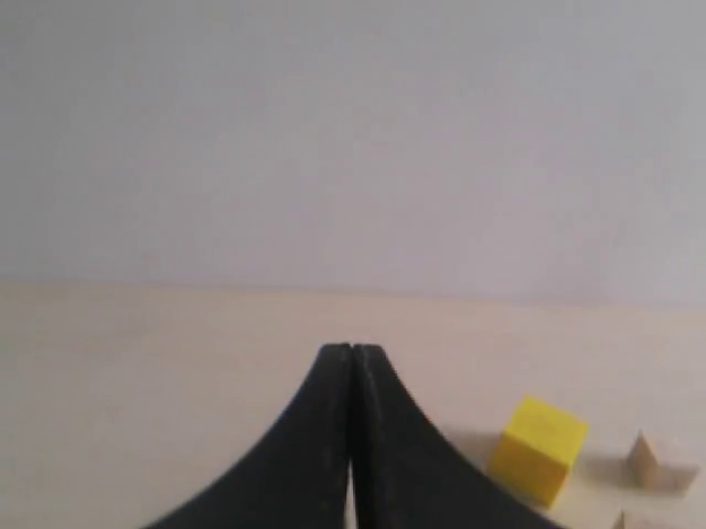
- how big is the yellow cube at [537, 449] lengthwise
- About 8.0 centimetres.
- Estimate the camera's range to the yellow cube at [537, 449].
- About 45.7 centimetres.
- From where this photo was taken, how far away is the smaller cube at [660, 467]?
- About 48.3 centimetres.
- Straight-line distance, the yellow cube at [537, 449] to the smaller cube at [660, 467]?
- About 12.2 centimetres.
